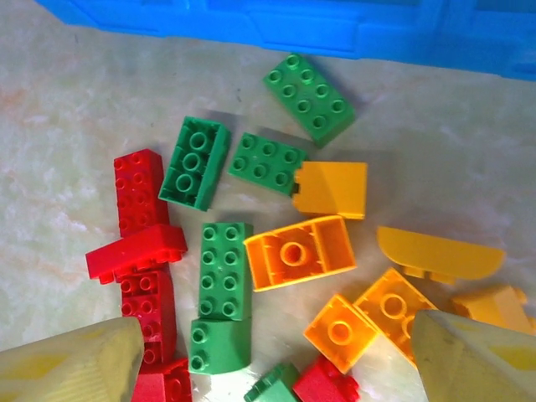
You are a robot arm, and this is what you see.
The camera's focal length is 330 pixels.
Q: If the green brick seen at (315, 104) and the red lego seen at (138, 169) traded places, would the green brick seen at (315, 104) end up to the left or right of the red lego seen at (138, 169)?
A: left
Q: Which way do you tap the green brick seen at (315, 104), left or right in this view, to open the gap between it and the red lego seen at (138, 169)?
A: right
